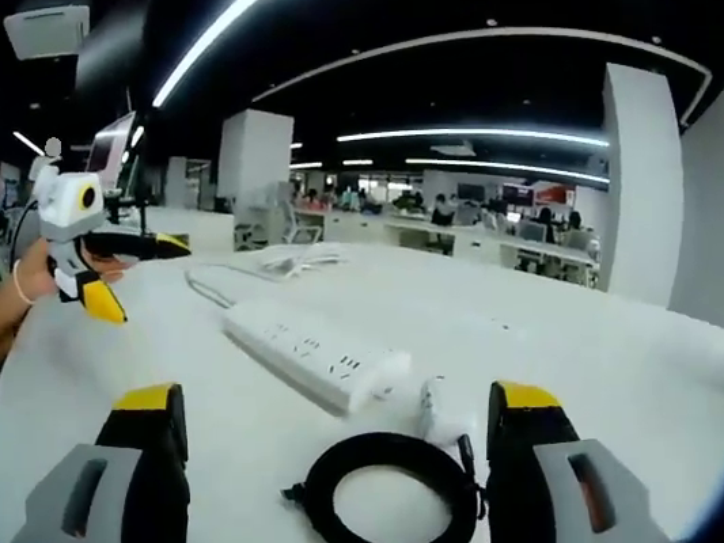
1. distance from the charger at pixel (435, 409) to the spot at (385, 373)? Tell me briefly.
About 7.0 centimetres, straight-line.
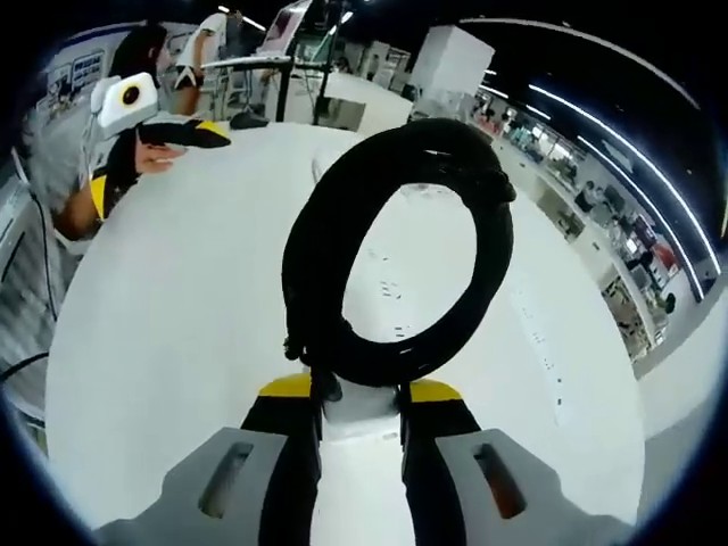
2. distance from the spot at (427, 188) to the white charger at pixel (362, 407)? Tell me briefly.
About 42.5 centimetres, straight-line.
